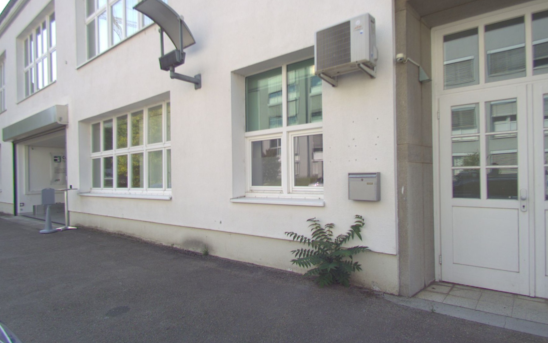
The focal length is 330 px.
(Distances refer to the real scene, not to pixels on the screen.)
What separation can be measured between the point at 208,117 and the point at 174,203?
1.85 m

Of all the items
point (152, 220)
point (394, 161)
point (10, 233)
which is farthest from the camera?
point (10, 233)

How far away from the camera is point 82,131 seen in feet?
31.3

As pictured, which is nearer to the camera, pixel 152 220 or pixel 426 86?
pixel 426 86

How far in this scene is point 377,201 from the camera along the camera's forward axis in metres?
3.84

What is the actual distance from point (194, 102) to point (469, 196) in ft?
15.1

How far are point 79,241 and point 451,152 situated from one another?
9741 millimetres

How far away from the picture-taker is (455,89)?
415 centimetres

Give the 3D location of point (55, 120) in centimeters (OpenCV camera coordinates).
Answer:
(-665, -151, 970)

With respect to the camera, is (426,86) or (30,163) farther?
(30,163)

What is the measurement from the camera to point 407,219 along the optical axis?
3.71 metres

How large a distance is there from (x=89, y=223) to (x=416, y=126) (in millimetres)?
8820

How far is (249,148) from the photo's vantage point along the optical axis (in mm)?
5653

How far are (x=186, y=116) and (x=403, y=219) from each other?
14.0 ft

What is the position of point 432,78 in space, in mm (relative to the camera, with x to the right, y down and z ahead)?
(2024, -1148, 4231)

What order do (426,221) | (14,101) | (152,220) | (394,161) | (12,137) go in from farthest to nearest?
(14,101) → (12,137) → (152,220) → (426,221) → (394,161)

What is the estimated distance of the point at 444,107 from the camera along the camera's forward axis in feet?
13.8

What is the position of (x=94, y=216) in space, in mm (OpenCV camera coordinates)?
(-5013, 1215, 8888)

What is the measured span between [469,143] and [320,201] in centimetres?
196

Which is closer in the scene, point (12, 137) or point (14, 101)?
point (12, 137)

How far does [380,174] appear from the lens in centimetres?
378

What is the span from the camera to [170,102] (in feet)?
21.2

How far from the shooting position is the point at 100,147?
392 inches
